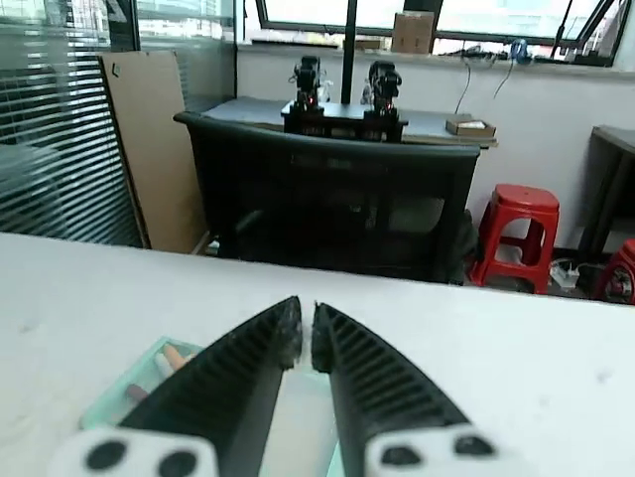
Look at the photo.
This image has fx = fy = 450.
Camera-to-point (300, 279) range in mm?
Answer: 606
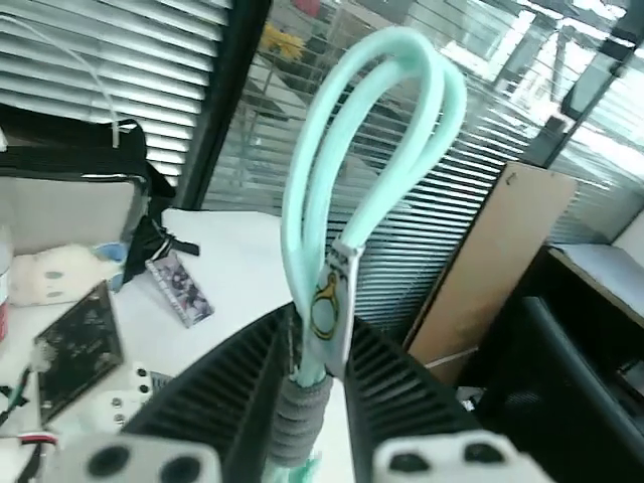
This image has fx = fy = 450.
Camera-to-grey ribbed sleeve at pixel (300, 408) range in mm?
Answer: 134
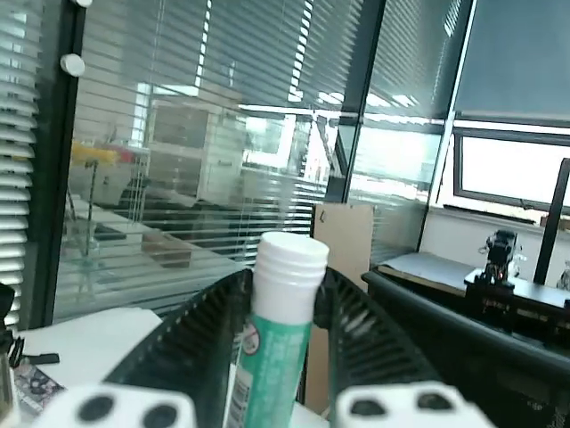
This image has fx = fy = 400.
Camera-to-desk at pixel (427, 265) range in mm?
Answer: 1617
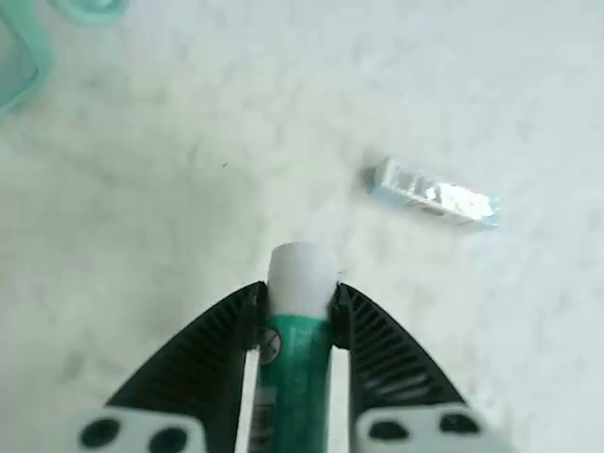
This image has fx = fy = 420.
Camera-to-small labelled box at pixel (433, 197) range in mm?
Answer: 206
